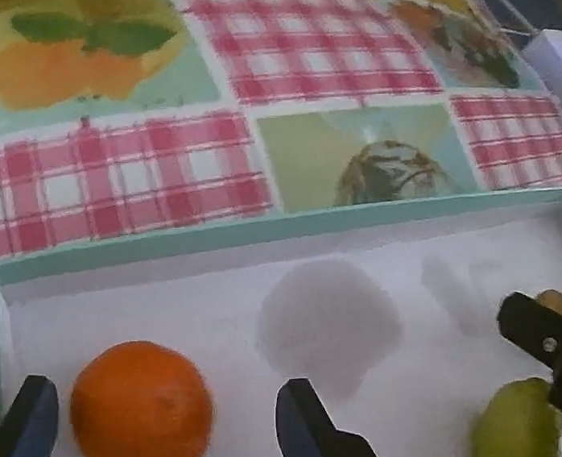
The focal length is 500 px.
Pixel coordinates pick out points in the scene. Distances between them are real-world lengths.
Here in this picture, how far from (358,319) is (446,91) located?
143mm

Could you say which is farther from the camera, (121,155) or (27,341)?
(121,155)

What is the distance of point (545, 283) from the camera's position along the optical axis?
0.757 feet

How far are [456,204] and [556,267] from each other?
99mm

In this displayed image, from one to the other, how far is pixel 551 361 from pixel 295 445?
11.5cm

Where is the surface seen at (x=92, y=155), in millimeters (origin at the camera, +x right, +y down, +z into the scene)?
(-65, -26, 162)

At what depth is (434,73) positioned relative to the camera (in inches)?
10.03

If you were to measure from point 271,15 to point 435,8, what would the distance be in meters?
0.147

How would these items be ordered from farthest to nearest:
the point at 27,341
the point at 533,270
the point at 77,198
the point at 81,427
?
the point at 533,270, the point at 77,198, the point at 27,341, the point at 81,427

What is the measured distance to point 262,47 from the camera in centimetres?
21.4

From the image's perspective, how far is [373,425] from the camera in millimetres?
163

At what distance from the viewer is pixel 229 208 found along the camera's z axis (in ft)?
0.579

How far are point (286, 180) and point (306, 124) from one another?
0.030 meters

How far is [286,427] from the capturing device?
0.109 meters

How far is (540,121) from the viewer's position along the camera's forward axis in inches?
11.22

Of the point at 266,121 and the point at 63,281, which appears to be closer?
the point at 63,281

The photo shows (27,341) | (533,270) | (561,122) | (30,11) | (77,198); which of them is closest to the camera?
(27,341)

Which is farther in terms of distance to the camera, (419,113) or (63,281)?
(419,113)

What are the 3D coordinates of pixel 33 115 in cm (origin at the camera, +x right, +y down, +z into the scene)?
(-8.8, -4.2, 16.0)

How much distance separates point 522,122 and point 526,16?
0.189 m

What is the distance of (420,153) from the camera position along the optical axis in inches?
8.88

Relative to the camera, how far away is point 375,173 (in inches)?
8.25

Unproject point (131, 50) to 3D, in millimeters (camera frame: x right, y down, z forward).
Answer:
(-59, -75, 189)
